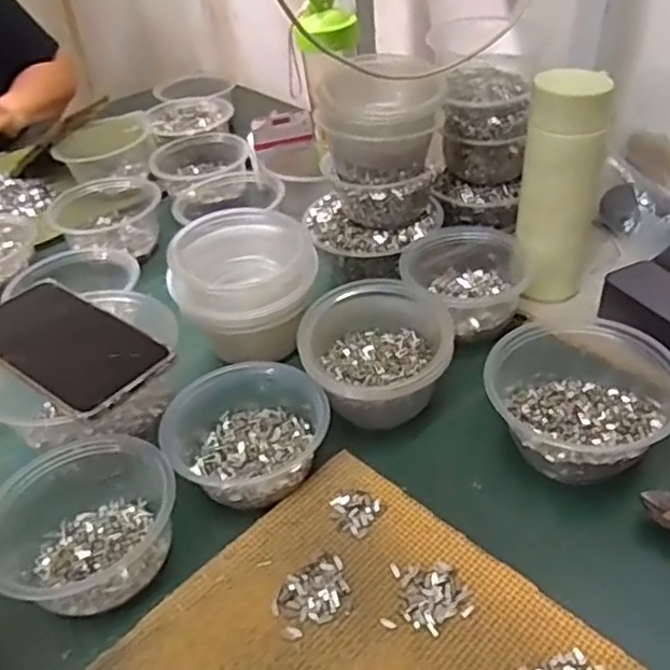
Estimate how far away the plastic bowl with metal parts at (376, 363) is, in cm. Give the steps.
Opposite edges: (297, 351), (454, 351)
True size ~ 12.5 cm
Apparent size = 454 - 297 = 157 px
Focal length ~ 670 px
Depth = focal length * true size / apparent size = 670 * 12.5 / 157 = 53.3 cm
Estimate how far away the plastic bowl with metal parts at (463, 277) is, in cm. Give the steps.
Opposite edges: (400, 275), (527, 276)
True size ~ 11.7 cm
Apparent size = sqrt((527 - 400)**2 + (276 - 275)**2) = 127 px
Depth = focal length * true size / apparent size = 670 * 11.7 / 127 = 61.7 cm
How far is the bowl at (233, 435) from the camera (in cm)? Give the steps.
Opposite edges: (157, 436), (325, 435)
True size ~ 12.2 cm
Apparent size = sqrt((325 - 157)**2 + (436 - 435)**2) = 168 px
Depth = focal length * true size / apparent size = 670 * 12.2 / 168 = 48.7 cm
